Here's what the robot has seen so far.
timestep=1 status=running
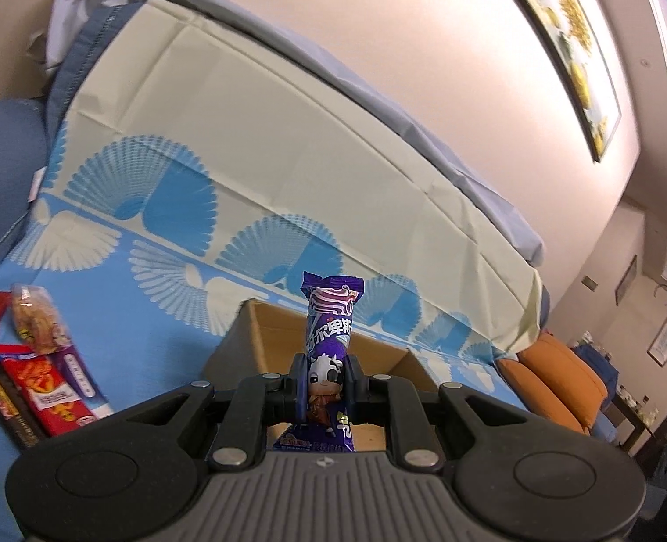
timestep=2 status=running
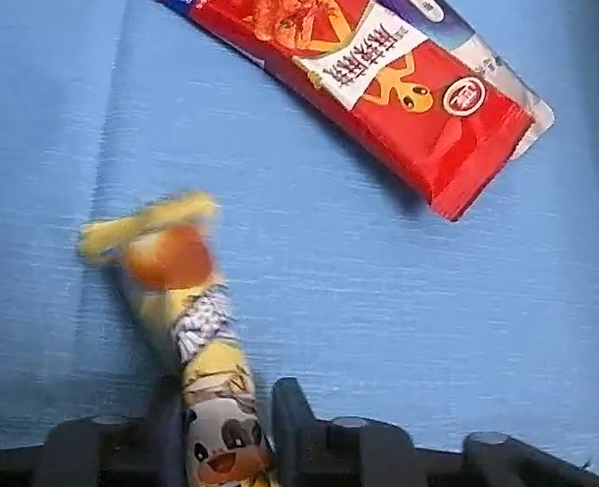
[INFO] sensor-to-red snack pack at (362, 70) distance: 0.217 meters.
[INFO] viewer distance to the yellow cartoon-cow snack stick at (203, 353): 0.149 meters.
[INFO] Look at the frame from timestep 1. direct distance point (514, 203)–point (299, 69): 0.946 meters.
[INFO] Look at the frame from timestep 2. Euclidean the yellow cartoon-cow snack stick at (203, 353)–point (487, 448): 0.077 meters.
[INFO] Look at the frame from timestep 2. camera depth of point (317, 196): 0.209 meters.
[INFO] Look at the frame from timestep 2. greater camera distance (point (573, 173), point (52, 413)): Point (573, 173).
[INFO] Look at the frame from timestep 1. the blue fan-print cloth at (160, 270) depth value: 0.480 meters.
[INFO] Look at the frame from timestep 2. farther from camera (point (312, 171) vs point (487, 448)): Point (312, 171).
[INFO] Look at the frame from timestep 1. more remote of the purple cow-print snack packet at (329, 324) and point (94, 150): Point (94, 150).
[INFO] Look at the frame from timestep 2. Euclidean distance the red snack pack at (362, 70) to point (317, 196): 0.048 meters.
